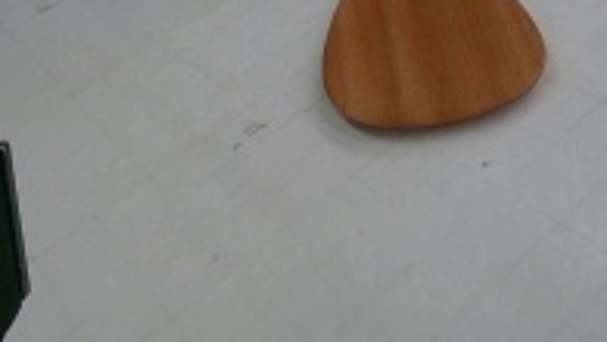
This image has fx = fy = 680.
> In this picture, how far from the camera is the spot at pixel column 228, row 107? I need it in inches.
10.2 inches
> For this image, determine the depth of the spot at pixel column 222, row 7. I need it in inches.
12.3 inches
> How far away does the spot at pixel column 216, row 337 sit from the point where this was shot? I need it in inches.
7.3 inches
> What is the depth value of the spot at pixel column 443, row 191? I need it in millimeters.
203 millimeters
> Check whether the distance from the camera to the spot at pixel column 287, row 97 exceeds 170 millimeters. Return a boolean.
true
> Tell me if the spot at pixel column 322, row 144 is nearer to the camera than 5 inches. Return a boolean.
false
